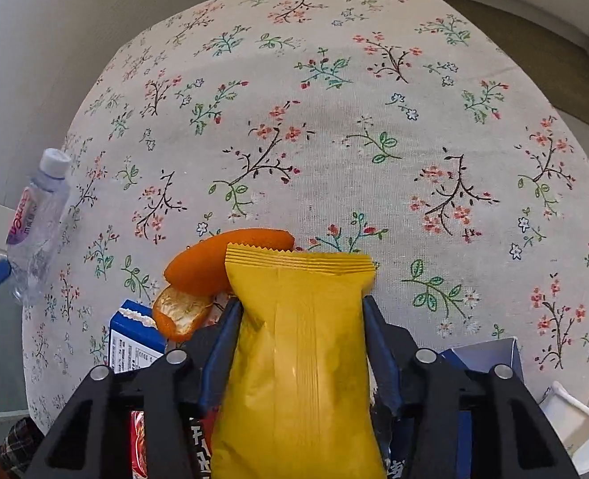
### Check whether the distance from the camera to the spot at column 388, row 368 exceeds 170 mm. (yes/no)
no

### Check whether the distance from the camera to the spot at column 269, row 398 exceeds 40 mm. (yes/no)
yes

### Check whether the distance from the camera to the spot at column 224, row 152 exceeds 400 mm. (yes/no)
no

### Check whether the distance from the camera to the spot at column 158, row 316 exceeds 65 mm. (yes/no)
yes

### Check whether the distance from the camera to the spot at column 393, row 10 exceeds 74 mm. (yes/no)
yes

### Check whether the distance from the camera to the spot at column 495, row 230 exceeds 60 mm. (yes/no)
yes

